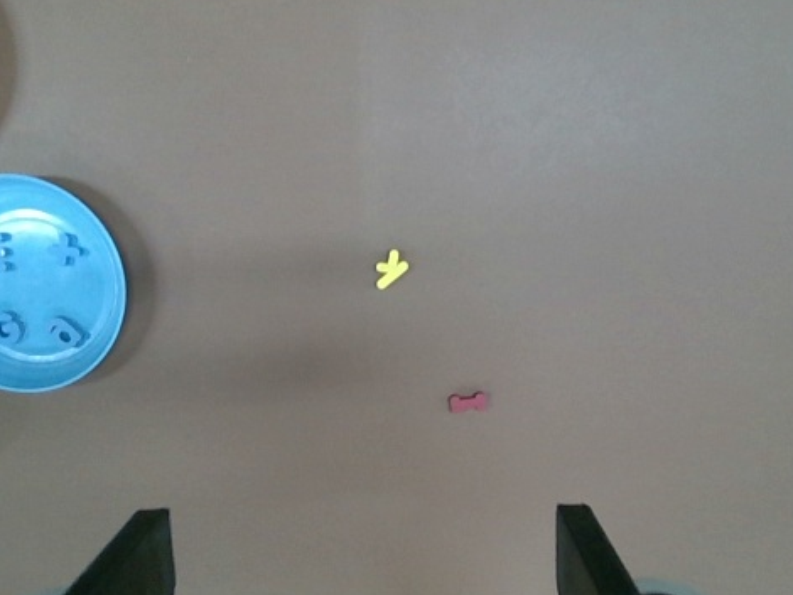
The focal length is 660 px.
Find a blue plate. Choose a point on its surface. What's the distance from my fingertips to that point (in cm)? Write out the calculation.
Where the fingertips would meet: at (364, 518), depth ~ 16.4 cm
Blue plate: at (16, 268), depth ~ 59.8 cm
Forward = object depth - fingertip depth = 59.8 - 16.4 = 43.4 cm
Right of the fingertips ~ -35.0 cm
Down from the fingertips ~ -7.1 cm
Distance = sqrt(forward**2 + right**2 + down**2) = sqrt(43.4**2 + (-35.0)**2 + (-7.1)**2) = 56.2 cm
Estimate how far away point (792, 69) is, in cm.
55.4
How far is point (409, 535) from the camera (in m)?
0.64
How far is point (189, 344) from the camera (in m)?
0.61
